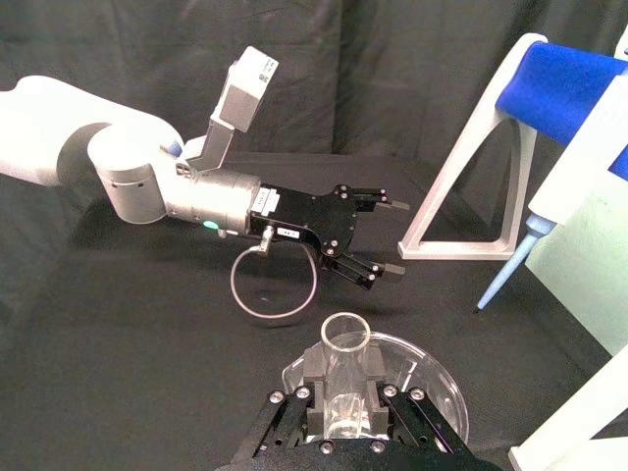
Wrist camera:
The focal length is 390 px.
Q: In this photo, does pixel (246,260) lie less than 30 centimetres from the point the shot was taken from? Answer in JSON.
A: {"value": false}
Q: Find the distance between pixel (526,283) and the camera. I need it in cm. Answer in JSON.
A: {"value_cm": 50.2}
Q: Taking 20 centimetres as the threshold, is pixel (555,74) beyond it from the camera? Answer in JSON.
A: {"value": true}
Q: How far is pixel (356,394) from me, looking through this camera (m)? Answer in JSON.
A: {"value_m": 0.141}
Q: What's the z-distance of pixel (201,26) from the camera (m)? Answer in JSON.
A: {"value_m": 0.644}
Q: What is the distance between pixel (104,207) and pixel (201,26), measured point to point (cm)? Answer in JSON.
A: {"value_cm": 34.4}
